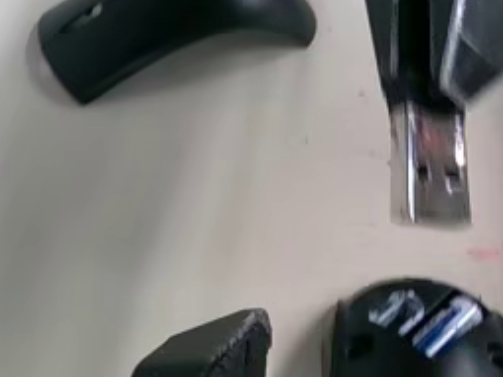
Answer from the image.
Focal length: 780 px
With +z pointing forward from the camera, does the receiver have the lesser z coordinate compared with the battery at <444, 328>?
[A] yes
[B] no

[A] yes

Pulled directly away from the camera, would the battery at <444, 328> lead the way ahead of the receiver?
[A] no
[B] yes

[B] yes

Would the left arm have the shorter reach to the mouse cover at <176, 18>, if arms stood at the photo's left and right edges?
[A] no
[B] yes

[B] yes

